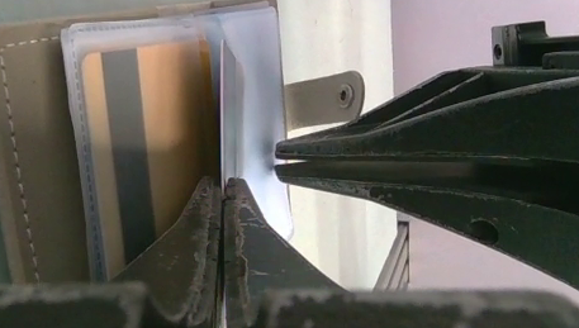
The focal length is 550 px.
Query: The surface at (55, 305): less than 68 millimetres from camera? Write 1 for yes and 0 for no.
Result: 1
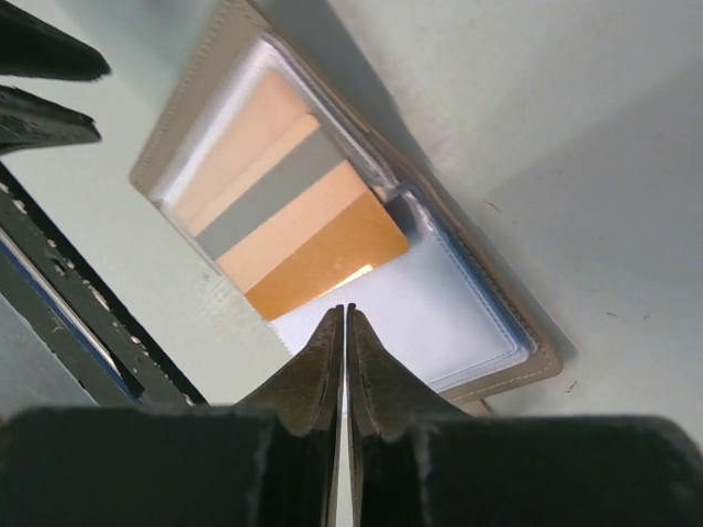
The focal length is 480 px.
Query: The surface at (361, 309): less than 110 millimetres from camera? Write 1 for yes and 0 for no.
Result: 0
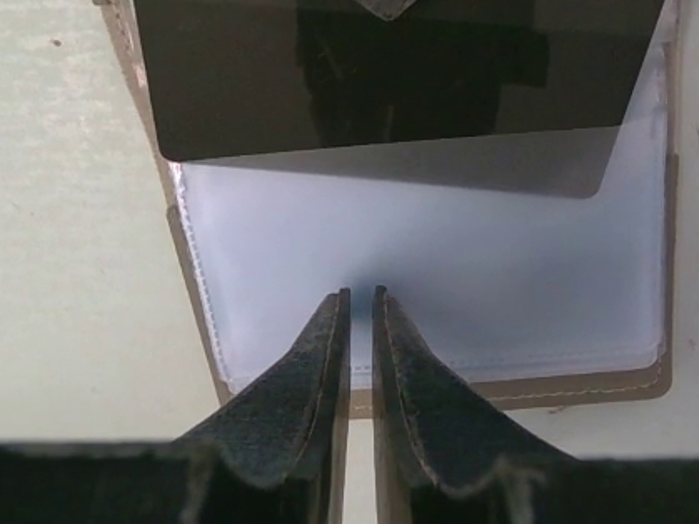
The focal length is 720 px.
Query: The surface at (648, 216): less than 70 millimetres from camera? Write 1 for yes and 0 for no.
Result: 0
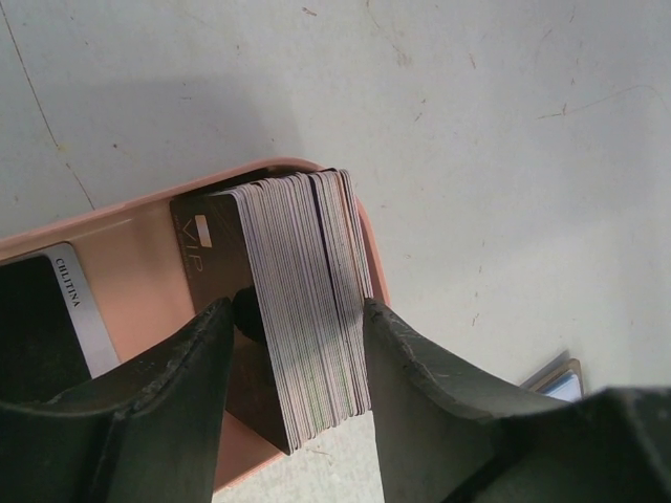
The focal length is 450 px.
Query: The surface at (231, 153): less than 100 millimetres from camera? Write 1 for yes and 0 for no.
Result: 0
